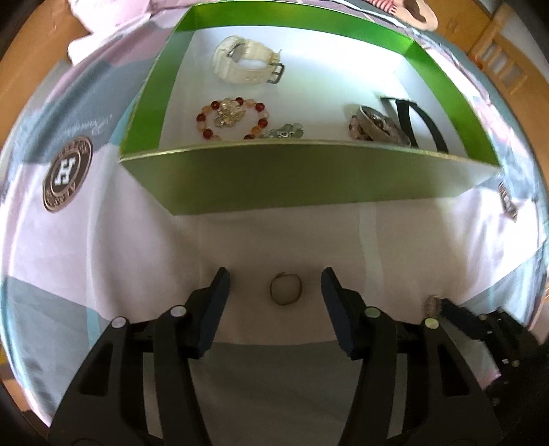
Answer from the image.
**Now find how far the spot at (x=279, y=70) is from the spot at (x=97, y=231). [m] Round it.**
approximately 0.21 m

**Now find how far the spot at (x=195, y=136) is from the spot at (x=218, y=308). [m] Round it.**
approximately 0.13 m

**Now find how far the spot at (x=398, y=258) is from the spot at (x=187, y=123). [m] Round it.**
approximately 0.20 m

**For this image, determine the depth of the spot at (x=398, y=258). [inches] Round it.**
approximately 6 in

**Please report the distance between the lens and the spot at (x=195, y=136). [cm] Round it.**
approximately 15 cm

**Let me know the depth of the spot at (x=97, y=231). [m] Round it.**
approximately 0.12 m

